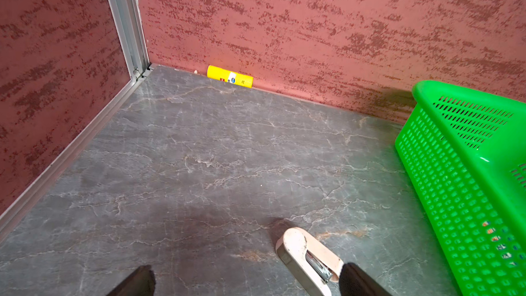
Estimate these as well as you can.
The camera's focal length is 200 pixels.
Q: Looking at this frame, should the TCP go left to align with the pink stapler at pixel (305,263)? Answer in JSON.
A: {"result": false}
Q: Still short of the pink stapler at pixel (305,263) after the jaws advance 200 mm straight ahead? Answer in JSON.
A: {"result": false}
